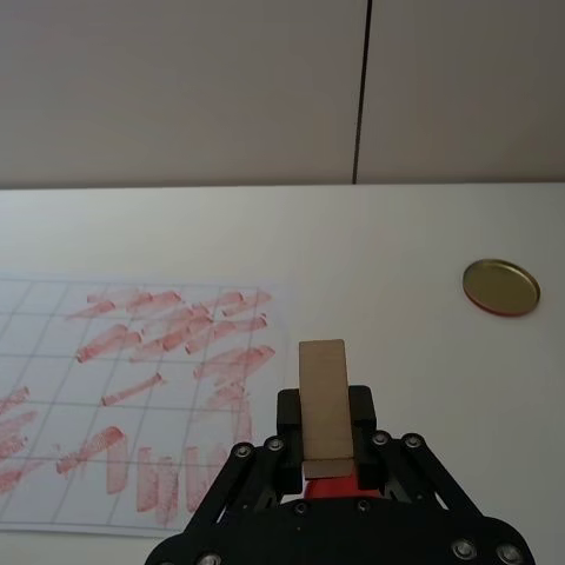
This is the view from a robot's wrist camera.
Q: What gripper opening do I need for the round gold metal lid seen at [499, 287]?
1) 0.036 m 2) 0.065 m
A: 2) 0.065 m
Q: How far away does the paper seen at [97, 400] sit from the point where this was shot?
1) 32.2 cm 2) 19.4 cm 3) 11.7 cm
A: 1) 32.2 cm
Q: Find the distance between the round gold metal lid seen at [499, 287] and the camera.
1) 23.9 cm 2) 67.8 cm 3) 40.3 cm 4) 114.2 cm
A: 3) 40.3 cm
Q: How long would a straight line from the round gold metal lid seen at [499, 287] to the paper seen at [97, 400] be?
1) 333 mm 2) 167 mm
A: 1) 333 mm
